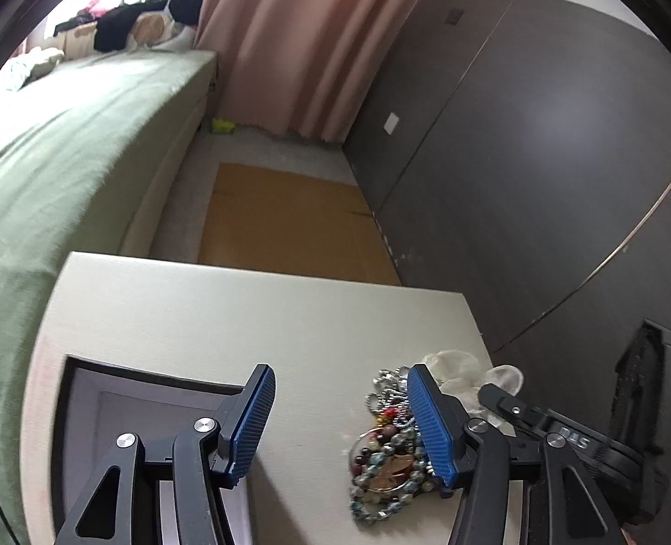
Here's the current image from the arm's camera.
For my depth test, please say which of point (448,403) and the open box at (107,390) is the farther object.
The open box at (107,390) is the more distant one.
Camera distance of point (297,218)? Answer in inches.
Estimated at 40.6 in.
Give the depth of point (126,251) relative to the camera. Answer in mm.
About 408 mm.
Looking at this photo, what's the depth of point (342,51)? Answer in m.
1.068 m, roughly.
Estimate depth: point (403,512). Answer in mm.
Point (403,512) sits about 148 mm away.
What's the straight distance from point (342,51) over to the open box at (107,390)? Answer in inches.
I'd say 58.9 in.
